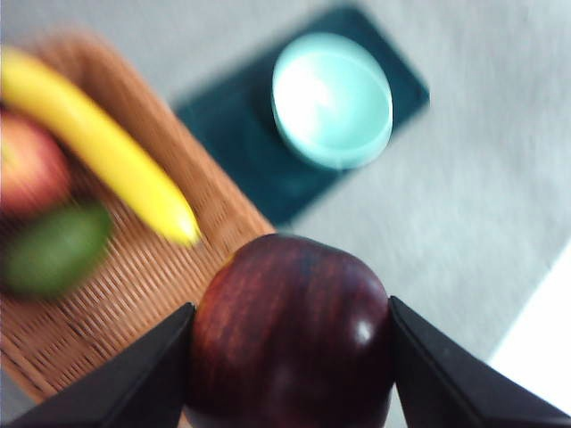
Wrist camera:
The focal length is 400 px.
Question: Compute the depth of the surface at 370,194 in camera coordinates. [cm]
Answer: Approximately 44.0 centimetres.

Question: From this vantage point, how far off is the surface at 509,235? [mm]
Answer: Looks like 486 millimetres.

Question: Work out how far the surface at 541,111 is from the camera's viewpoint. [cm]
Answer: 54.0 centimetres.

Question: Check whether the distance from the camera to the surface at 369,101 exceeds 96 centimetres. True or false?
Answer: False.

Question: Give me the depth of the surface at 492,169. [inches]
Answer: Looks like 19.6 inches.

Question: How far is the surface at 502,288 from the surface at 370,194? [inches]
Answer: 7.6 inches or so.

